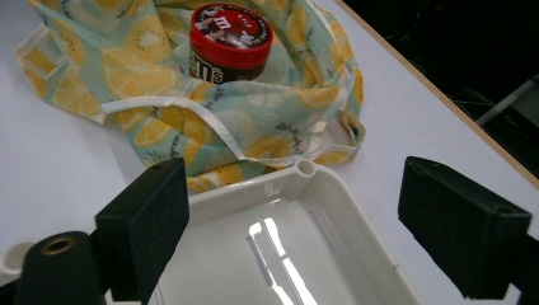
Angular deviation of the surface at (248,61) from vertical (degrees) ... 9
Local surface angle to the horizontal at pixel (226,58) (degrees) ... 84
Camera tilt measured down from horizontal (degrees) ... 51
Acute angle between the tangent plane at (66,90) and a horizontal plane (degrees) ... 44
